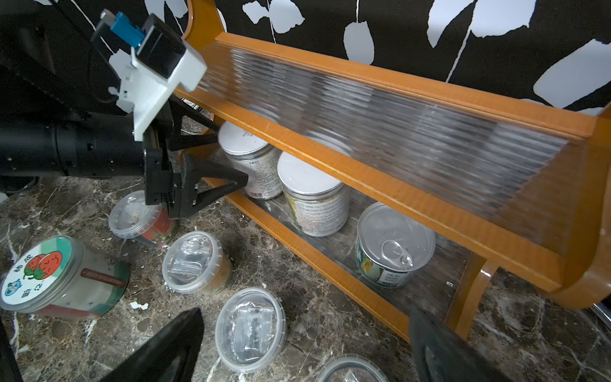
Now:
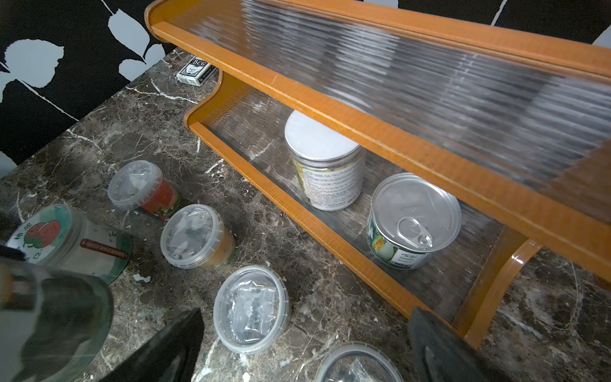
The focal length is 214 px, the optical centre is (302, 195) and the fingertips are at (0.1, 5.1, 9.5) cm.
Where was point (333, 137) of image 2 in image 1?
[320, 173]
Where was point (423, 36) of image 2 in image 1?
[391, 88]
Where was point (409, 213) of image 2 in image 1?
[391, 236]
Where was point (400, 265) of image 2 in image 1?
[387, 284]
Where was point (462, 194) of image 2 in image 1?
[428, 223]
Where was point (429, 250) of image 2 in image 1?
[410, 269]
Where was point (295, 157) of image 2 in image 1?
[288, 191]
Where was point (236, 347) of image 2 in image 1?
[236, 366]
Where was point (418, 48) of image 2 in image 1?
[389, 98]
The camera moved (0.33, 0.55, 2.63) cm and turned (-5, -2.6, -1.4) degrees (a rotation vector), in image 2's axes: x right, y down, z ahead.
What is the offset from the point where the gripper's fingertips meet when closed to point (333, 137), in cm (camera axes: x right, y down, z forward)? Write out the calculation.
Match in image 1: (320, 173)
Lens distortion: small, but non-square pixels can throw off triangulation
Depth by eye ≈ 20.1 cm
Right of the camera ≈ 2.9 cm
Down from the camera ≈ -5.1 cm
Offset = (right, down, depth) - fingertips = (2.9, -5.1, 20.1) - (0.1, 5.1, 9.5) = (2.8, -10.2, 10.6) cm
Between the fingers? no
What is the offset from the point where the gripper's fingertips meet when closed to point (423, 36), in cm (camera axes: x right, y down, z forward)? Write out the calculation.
Match in image 1: (391, 88)
Lens distortion: small
Without the rotation = (391, 88) rotated by (5, 2.6, 1.4) degrees = (410, 63)
Disparity in y = 63 - 36 = 27 px
Pixels from centre = 63 - 195 = -132 px
Depth = (focal length * move down - pixels from centre * move ahead) / disparity = (214 * 0.55 - (-132) * 2.63) / 27 = (117.7 - (-347.16)) / 27 = 464.86 / 27 = 17.2 cm
Right of the camera ≈ 9.7 cm
Down from the camera ≈ -12.0 cm
Offset = (right, down, depth) - fingertips = (9.7, -12.0, 17.2) - (0.1, 5.1, 9.5) = (9.6, -17.1, 7.7) cm
Between the fingers? no
